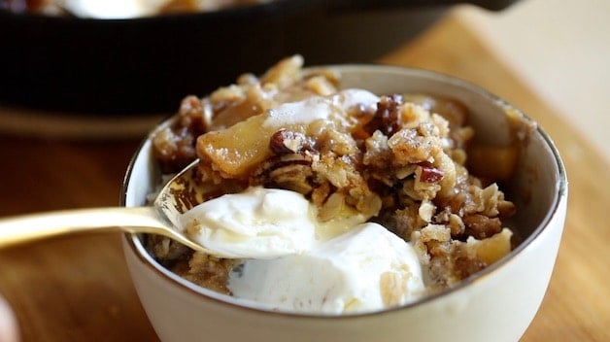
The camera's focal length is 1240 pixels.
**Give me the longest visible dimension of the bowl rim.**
Approx. 11.4 cm

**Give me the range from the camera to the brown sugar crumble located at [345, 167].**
Approx. 34.8 cm

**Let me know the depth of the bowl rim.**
Approx. 30.8 cm

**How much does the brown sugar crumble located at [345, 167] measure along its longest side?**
Approx. 10.3 cm

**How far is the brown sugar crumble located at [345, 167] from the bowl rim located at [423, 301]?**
Approx. 5.5 cm

